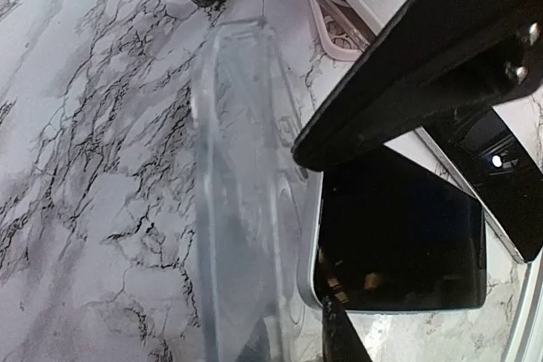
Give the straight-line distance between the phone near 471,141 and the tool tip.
About 7.1 in.

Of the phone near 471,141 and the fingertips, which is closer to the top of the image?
The phone near 471,141.

